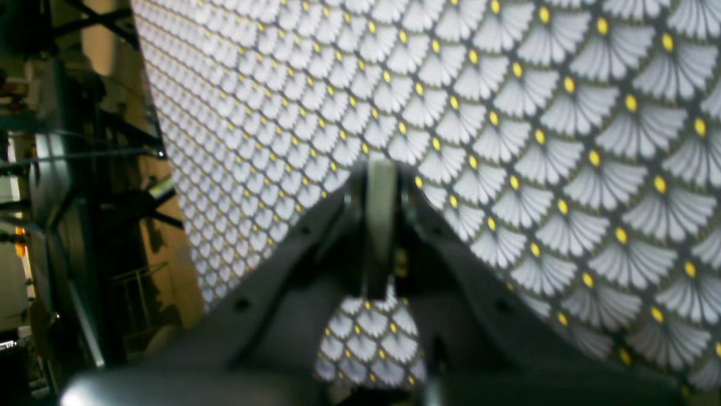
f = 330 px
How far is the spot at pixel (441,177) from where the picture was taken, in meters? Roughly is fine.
About 0.22 meters

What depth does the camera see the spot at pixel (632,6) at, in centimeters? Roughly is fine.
About 14 centimeters

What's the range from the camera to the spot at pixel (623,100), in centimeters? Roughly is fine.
About 15 centimeters

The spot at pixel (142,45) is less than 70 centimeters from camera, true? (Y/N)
Y

